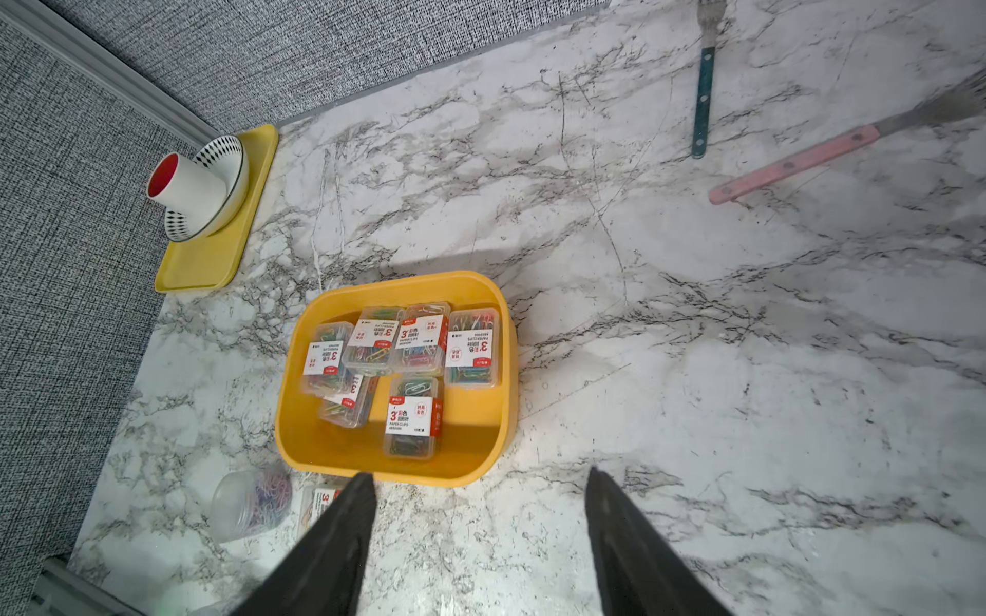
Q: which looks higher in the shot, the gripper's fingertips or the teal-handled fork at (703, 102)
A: the teal-handled fork at (703, 102)
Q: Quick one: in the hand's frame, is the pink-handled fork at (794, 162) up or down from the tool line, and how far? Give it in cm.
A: up: 5.4 centimeters
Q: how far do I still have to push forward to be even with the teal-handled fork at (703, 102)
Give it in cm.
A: 32.4 centimeters
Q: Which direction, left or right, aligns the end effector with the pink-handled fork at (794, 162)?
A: right
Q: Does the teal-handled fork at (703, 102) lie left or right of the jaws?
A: right
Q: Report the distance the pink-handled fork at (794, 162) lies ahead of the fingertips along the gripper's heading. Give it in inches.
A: 9.8 inches
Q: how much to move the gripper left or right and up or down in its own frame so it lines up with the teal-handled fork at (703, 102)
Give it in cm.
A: right: 21.8 centimeters / up: 9.8 centimeters
